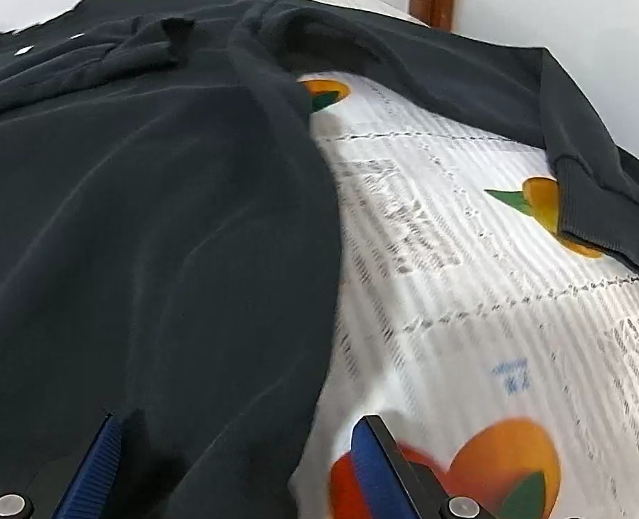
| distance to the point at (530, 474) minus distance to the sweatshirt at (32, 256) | -2.2 centimetres |
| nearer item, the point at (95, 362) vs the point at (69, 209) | the point at (95, 362) |
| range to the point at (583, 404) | 13.2 centimetres |
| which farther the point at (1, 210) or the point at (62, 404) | the point at (1, 210) |
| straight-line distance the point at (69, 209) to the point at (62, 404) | 8.1 centimetres |
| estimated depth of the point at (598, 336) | 15.3 centimetres |
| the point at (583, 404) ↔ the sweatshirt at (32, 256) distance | 21.6 centimetres |
